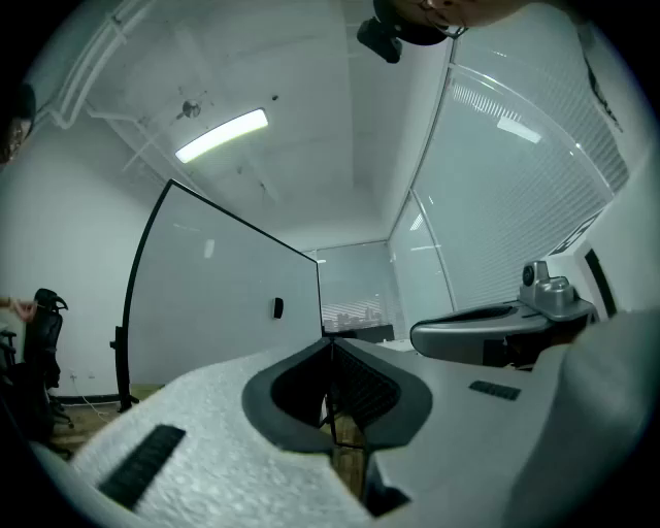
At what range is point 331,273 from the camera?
2546 mm

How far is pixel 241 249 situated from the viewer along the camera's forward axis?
703 mm

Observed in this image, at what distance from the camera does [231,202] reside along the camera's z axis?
2.743 m

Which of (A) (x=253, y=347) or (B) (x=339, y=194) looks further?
(B) (x=339, y=194)

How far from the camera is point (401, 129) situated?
135.5cm

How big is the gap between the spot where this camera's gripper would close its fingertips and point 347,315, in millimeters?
2347

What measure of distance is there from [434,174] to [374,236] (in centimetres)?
155.7

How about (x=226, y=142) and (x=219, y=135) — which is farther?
(x=226, y=142)

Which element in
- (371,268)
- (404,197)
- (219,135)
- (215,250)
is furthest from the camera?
(371,268)

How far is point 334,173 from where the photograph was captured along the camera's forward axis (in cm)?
259.6

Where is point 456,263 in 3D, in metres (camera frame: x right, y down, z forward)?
(0.951, -0.001, 0.995)

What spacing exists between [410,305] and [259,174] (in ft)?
10.207

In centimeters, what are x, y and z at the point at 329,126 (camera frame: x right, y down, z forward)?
(-1.9, -197.0, 180.2)

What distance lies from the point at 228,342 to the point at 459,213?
5.015ft

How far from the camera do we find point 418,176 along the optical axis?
1292 millimetres

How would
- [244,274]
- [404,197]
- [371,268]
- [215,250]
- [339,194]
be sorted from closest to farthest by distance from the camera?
[215,250] < [244,274] < [404,197] < [371,268] < [339,194]

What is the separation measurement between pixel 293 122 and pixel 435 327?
2619 millimetres

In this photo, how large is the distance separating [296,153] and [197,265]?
2.422 m

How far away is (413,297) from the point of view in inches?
70.01

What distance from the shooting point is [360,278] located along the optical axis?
2.432 meters

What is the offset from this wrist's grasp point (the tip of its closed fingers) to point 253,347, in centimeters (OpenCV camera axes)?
(-36.5, 33.2, 51.4)

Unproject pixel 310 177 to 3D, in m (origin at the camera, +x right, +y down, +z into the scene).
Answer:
(-0.364, -1.573, 2.627)

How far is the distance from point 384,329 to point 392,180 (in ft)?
6.694

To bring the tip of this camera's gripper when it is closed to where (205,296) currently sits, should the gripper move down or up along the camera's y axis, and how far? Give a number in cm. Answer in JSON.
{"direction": "down", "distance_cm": 7.2}

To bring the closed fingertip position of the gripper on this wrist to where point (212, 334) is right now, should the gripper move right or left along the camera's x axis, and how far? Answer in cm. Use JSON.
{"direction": "left", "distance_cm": 45.5}

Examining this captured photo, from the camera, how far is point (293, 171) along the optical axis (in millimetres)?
2451

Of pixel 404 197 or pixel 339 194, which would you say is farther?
pixel 339 194
